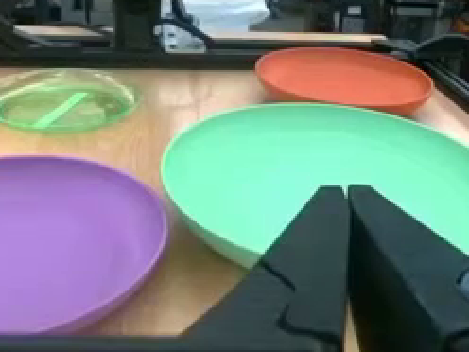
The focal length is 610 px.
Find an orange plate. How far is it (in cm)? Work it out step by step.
Pixel: (311, 74)
Edges: (255, 67), (432, 89)
Apparent size = sqrt((432 - 255)**2 + (89 - 67)**2) = 178 px
Real size ~ 19.9 cm
Distance from the camera = focal length * real size / apparent size = 610 * 19.9 / 178 = 68.2 cm
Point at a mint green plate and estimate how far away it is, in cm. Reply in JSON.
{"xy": [248, 163], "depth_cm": 49.1}
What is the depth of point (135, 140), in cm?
54.1
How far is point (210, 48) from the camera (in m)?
0.76
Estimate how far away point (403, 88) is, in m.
0.69
